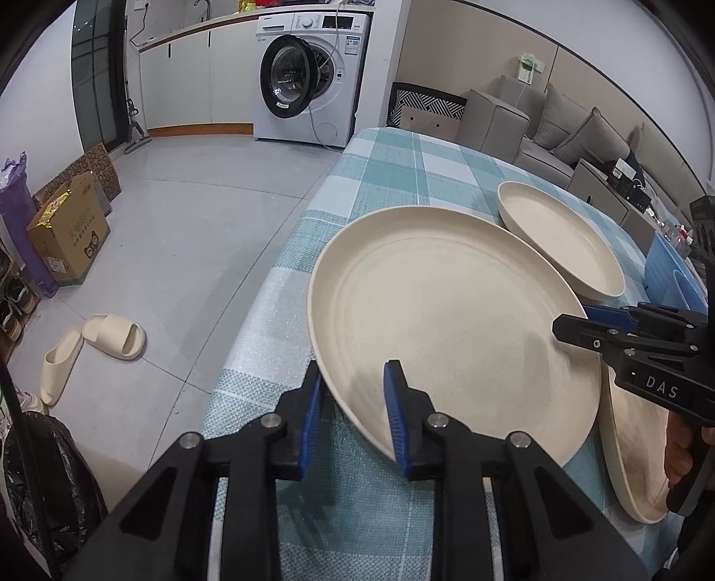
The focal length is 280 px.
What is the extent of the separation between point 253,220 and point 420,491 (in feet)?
3.33

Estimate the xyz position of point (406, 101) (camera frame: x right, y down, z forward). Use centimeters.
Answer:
(35.8, -137.3, 155.0)

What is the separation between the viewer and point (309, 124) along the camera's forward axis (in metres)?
1.32

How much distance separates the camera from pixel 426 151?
1.234 ft

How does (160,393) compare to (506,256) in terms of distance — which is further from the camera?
(160,393)

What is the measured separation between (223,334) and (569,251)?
73.0 centimetres

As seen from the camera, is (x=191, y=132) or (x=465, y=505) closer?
(x=465, y=505)

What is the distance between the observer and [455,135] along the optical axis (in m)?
1.66

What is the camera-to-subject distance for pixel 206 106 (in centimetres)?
137.0

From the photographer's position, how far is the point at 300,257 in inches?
7.29

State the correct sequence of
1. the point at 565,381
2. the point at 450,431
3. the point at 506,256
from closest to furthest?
the point at 450,431, the point at 565,381, the point at 506,256

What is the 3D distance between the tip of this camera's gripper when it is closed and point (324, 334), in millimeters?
24

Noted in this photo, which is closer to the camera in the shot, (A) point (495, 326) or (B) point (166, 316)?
(A) point (495, 326)

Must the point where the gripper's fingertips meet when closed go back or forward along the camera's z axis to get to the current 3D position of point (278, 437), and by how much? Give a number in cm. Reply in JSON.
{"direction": "back", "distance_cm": 6.0}

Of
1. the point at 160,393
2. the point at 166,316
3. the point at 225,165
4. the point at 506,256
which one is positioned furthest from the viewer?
the point at 225,165

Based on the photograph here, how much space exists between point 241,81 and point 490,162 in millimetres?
1681

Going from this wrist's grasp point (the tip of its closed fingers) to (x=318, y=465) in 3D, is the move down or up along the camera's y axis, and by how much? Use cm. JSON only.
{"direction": "down", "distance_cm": 4.0}

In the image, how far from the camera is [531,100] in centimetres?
115.8

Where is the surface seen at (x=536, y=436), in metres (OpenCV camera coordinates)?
(0.102, 0.078, 0.114)

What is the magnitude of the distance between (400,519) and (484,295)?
0.503 ft

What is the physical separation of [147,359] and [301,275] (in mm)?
646

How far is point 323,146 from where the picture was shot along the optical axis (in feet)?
4.79

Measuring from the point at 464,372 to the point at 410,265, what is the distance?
0.268ft

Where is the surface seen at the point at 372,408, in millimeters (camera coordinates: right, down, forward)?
(8, 53, 124)

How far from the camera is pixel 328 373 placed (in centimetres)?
10.8

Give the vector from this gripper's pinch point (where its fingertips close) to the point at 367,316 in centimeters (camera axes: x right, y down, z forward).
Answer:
(0.7, -2.4, 2.8)

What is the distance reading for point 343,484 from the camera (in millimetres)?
101
